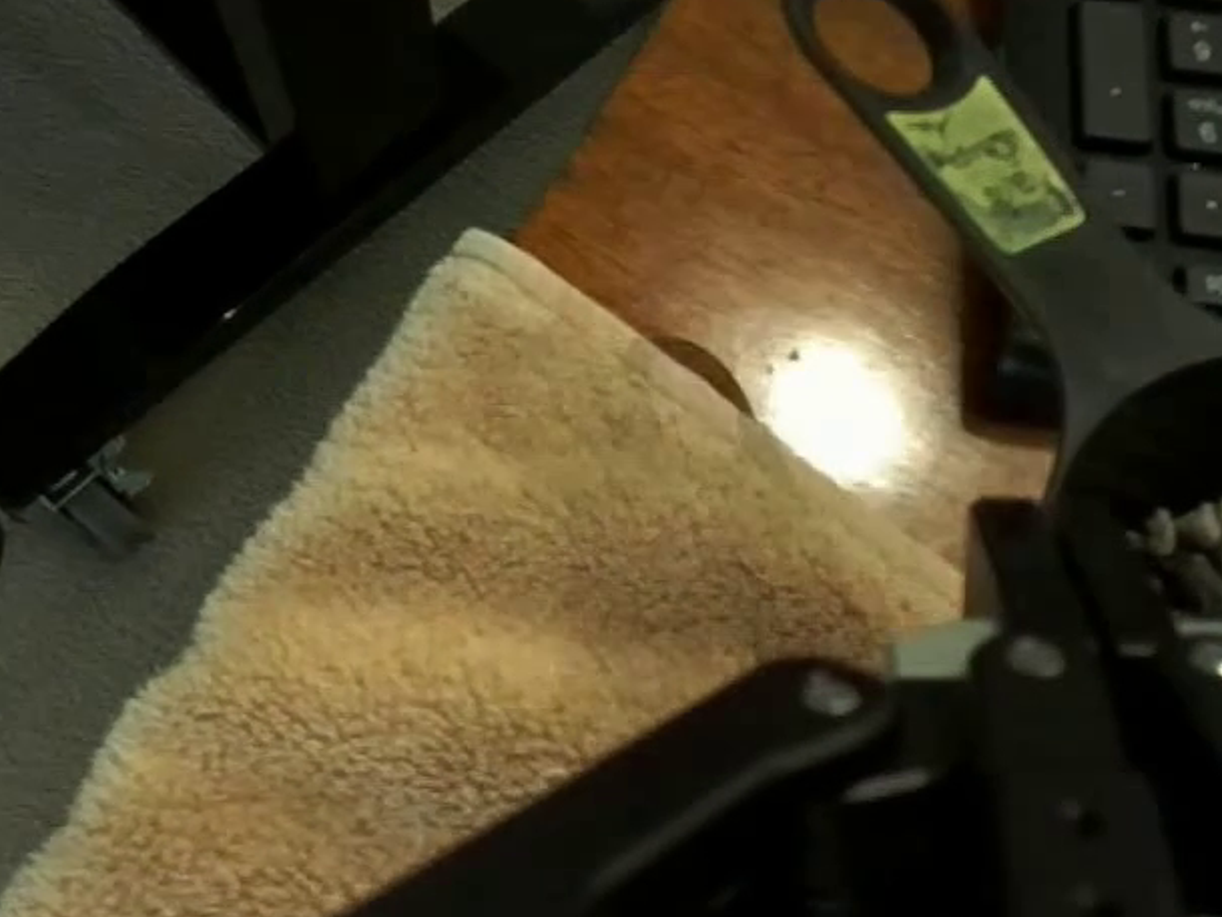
If a grasp were aimed at the exact centre of this view, on which side of the gripper would the black measuring cup be, left or right?
Options: left | right
-> right
Suppose the picture is shown in a mirror. Does the black measuring cup then appear on the left?
Options: yes | no
-> yes
